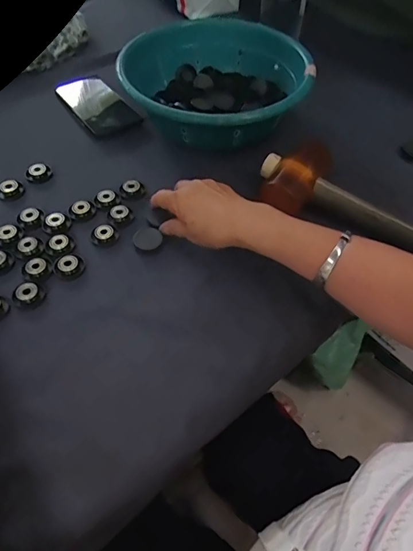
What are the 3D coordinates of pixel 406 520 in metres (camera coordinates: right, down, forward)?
(0.105, 0.128, 0.212)

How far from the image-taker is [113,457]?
13.24 inches

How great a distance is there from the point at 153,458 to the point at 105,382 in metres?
0.08

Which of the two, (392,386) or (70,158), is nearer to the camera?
(70,158)

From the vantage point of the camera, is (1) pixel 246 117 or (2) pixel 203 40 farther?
(2) pixel 203 40

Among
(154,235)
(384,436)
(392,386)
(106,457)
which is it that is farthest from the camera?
(392,386)

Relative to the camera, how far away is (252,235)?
39.9cm

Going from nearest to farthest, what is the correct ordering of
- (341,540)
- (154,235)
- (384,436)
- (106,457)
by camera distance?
(341,540)
(106,457)
(154,235)
(384,436)

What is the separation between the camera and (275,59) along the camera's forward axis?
0.63m

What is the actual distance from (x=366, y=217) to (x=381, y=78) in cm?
40.8

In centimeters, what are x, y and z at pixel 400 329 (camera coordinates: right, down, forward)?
(17.0, 4.7, 35.4)

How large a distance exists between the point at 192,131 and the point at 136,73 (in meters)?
0.14

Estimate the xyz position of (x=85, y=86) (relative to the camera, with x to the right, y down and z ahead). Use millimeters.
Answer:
(-197, -306, 657)

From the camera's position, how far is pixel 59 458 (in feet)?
1.08

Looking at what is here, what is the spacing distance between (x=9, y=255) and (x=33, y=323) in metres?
0.10

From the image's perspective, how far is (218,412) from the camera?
36.4 centimetres

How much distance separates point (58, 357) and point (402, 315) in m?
0.31

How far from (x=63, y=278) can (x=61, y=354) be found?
97 millimetres

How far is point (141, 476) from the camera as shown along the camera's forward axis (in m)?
0.33

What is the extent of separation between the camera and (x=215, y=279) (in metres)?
0.44

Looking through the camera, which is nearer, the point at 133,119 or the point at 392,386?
the point at 133,119

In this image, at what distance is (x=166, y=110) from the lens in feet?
1.61

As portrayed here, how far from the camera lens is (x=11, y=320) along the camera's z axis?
1.358 feet
